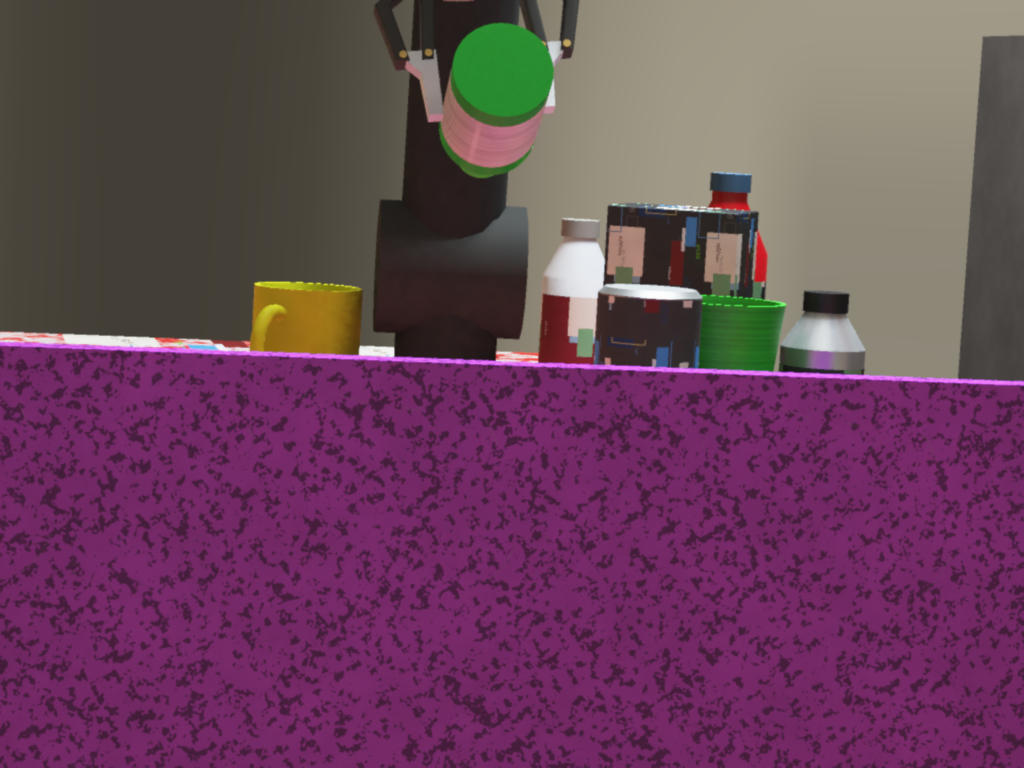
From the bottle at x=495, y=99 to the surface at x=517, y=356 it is 3.4 feet.
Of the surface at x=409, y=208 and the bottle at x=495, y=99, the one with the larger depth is the surface at x=409, y=208.
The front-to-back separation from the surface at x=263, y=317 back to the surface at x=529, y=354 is 2.2 feet.
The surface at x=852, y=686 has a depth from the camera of 4.8 feet.
